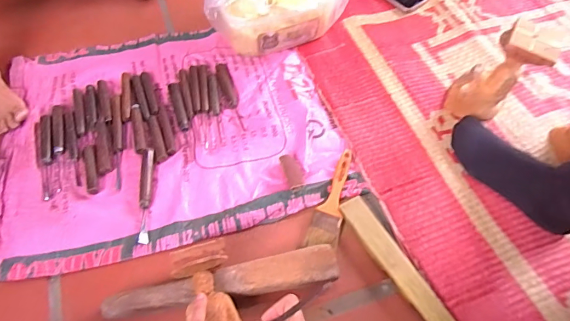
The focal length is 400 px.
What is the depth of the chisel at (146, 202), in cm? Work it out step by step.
Opposite edges: (148, 148), (143, 245)
True span across the line of sight: about 16.2 cm
Span in pixels = sqrt((148 - 143)^2 + (245 - 148)^2) = 97 px
Distance = focal length * true span / span in pixels = 400 * 16.2 / 97 = 66.8 cm
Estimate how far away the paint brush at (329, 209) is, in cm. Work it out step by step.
Opposite edges: (345, 149), (324, 244)
True span across the line of sight: about 15.6 cm
Span in pixels = sqrt((345 - 324)^2 + (244 - 149)^2) = 97 px
Distance = focal length * true span / span in pixels = 400 * 15.6 / 97 = 64.3 cm
